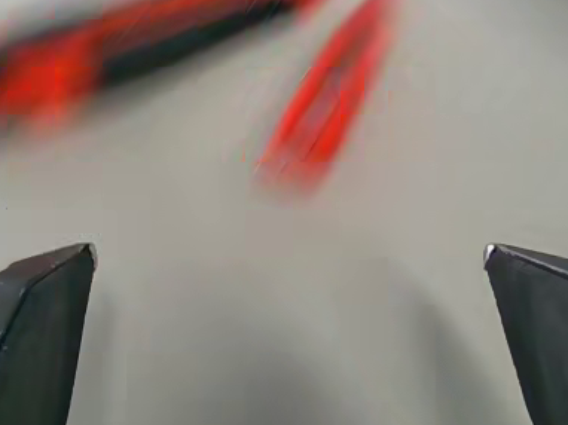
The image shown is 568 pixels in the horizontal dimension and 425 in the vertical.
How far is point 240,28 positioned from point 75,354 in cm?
14.2

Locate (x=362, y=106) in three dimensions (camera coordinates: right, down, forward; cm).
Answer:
(2.3, -3.2, 18.0)

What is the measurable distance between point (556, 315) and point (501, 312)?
1.8 centimetres

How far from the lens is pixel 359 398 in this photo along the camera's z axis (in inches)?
4.68

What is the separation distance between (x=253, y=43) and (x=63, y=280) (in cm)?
13.5

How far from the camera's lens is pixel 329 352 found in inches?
4.90

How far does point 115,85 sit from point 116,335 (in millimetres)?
93

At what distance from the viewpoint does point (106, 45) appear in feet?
0.599

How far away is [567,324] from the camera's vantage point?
81mm

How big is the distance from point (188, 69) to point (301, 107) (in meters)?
0.043

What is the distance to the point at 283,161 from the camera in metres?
0.164

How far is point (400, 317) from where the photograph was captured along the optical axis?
13.1cm

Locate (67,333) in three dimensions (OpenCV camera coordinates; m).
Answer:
(-0.033, 0.019, 0.087)

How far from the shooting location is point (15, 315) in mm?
68

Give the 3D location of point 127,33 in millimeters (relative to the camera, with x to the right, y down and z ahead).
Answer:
(-50, -57, 186)

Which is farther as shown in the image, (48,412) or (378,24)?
(378,24)

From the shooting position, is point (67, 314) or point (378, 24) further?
point (378, 24)

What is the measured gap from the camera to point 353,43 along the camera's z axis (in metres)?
0.196

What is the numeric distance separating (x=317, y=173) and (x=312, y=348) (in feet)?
0.177

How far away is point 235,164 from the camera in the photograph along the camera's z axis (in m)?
0.163
